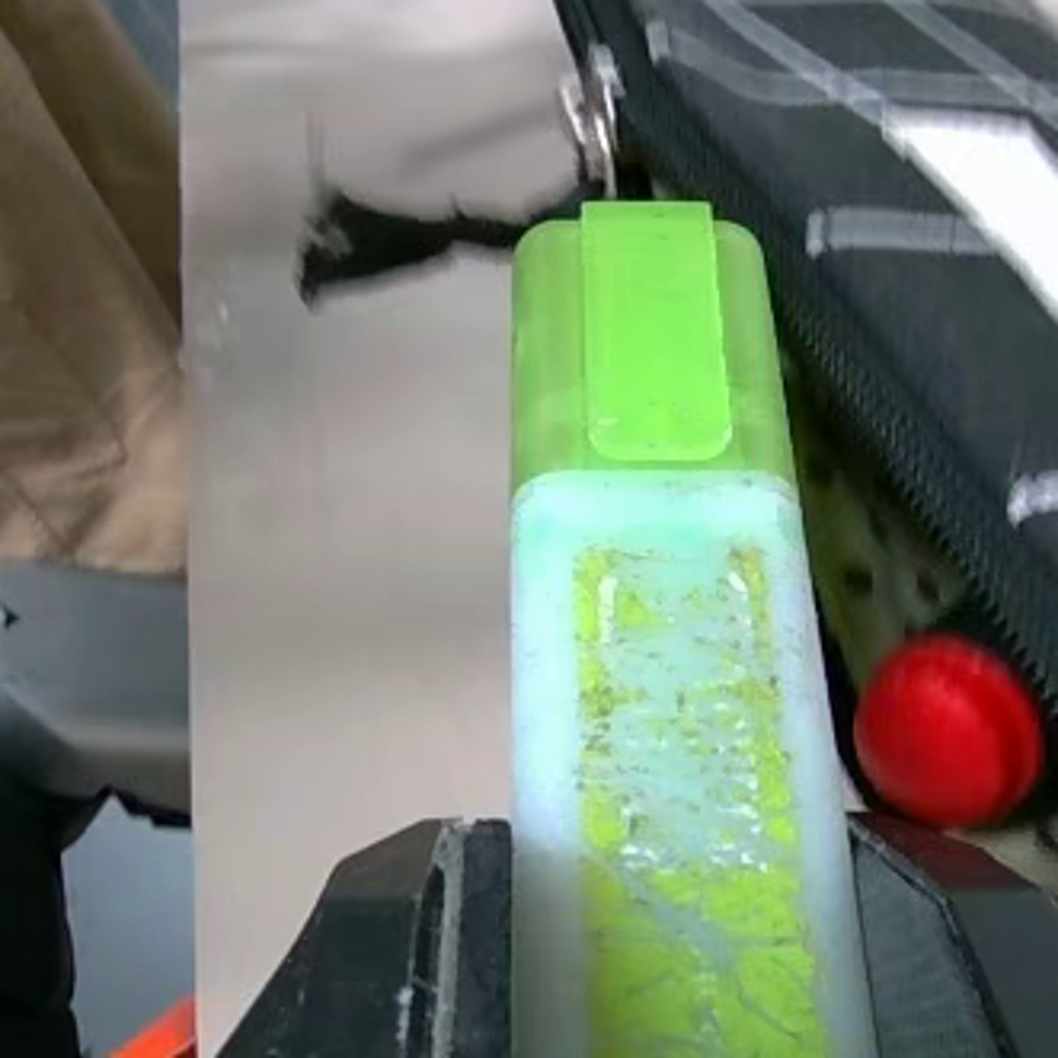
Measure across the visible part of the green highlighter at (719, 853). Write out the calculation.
Physical size ≈ 2.3 cm
Edge pixels: (515, 884), (841, 836)
Size in the image = √((841 − 515)² + (884 − 836)²) = 330 px
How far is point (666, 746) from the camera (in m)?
0.089
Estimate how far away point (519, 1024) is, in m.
0.079
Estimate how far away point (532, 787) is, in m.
0.088
